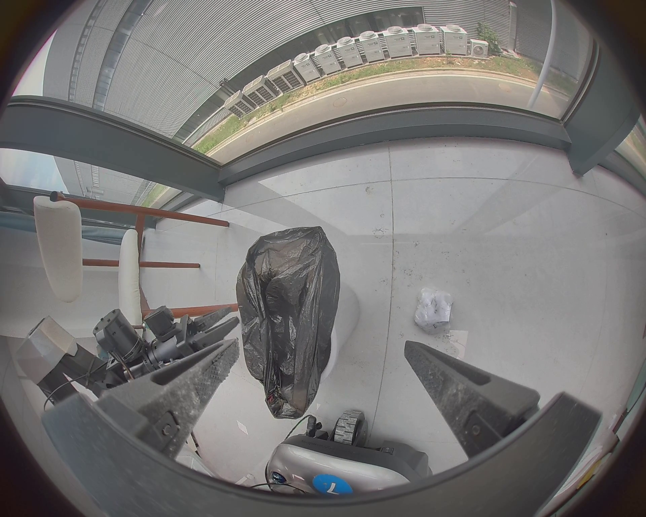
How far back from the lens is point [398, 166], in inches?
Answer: 17.5 in
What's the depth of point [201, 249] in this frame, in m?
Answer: 0.873 m
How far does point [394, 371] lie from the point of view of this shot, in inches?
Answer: 16.3 in
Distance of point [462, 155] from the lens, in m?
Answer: 0.361 m
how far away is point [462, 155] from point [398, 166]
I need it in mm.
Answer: 194 mm
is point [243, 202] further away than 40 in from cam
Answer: no
